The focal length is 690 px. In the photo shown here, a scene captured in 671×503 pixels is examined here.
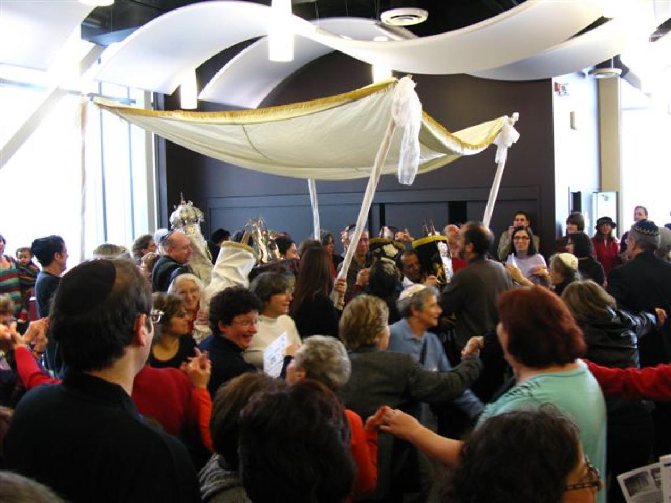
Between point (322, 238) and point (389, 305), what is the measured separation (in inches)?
110

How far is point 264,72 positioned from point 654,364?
7886mm

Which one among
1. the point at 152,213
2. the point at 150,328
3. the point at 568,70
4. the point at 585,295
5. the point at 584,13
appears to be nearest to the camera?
the point at 150,328

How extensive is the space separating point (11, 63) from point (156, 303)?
640 cm

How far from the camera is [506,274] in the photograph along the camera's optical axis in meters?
3.92

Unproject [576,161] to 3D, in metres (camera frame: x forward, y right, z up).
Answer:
(10.52, 3.64, 1.37)

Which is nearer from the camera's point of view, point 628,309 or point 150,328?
point 150,328

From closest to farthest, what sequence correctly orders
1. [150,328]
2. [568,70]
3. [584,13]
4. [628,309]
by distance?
[150,328] < [628,309] < [584,13] < [568,70]

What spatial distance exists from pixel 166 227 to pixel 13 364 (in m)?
8.80

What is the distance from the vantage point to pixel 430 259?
15.1ft

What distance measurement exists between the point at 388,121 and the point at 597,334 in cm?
197

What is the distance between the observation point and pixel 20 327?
5449 mm

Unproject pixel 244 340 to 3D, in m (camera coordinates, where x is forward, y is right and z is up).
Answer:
(2.65, -0.35, -0.34)

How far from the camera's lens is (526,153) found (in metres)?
9.35

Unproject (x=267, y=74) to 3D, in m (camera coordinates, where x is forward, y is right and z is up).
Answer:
(10.55, -1.03, 2.69)

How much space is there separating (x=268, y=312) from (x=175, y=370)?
3.22 ft

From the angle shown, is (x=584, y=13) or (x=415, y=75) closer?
(x=584, y=13)

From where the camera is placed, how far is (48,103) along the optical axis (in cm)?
923

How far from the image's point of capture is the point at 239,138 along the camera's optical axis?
488 centimetres

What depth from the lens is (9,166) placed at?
29.2ft

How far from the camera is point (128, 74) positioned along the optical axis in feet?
30.0

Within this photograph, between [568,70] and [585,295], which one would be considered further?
[568,70]

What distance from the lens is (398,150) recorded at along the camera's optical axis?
17.2ft
